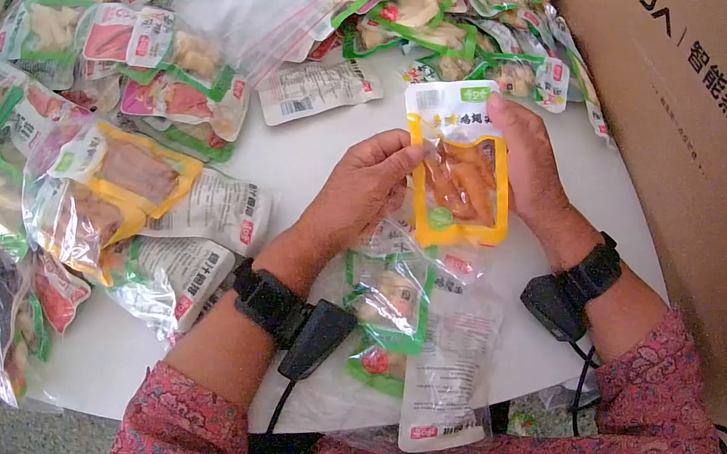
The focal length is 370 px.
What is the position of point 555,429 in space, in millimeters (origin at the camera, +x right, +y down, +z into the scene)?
(593, 649, 922)

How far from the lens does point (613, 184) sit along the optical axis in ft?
1.308

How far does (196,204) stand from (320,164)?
0.143 metres

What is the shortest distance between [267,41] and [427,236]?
0.891ft

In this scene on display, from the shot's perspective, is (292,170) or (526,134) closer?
(526,134)

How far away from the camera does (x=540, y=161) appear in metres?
0.270

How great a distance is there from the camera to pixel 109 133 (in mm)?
273

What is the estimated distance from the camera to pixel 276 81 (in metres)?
0.401

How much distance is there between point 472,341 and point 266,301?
17.5 centimetres

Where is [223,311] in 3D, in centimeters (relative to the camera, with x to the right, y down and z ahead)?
(-10.4, 6.4, 25.8)

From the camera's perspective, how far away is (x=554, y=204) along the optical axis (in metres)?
0.282

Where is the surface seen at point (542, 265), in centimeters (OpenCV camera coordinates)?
(17.0, 4.0, 32.5)

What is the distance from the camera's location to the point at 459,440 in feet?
0.879

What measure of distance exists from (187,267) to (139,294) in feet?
0.206

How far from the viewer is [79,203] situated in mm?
230

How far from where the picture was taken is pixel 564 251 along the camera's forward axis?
0.293 meters

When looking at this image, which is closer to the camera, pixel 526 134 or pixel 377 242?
pixel 526 134

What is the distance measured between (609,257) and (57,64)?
595mm

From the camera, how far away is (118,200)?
24.2cm

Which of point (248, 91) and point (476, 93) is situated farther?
point (248, 91)

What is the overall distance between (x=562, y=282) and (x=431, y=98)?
0.198 metres
